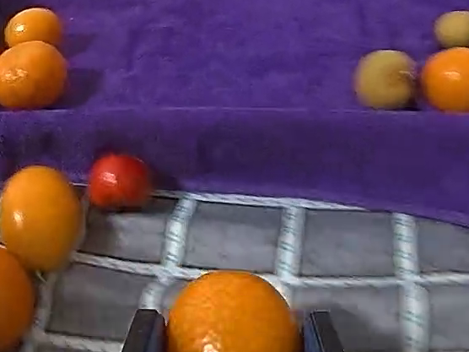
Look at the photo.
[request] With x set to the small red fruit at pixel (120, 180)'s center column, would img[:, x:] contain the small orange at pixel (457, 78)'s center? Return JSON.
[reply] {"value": "yes"}
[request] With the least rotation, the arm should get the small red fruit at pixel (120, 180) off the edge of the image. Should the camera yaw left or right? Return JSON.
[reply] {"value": "right"}
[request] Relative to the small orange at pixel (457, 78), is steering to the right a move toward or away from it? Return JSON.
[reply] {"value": "toward"}
